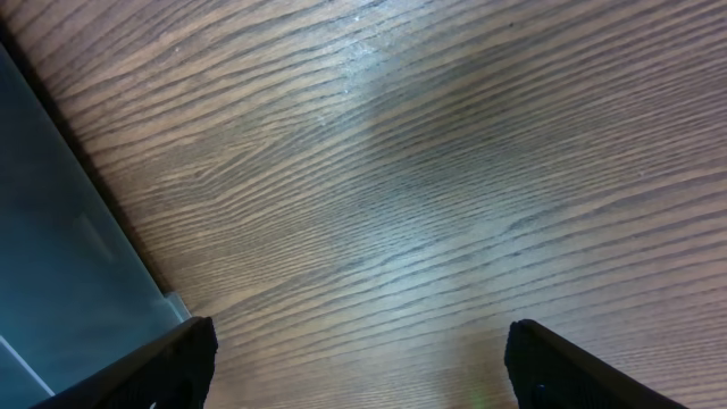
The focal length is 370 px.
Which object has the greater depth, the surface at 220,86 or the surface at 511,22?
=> The surface at 220,86.
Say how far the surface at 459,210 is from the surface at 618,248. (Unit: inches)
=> roughly 3.6 inches
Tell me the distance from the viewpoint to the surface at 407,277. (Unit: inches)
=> 9.4 inches from the camera.
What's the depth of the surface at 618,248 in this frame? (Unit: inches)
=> That's 8.2 inches.
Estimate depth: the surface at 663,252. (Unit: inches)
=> 8.1 inches.
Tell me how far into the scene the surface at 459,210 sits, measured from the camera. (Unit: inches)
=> 8.4 inches.
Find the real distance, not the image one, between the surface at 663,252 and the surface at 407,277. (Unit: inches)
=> Somewhere around 5.7 inches.
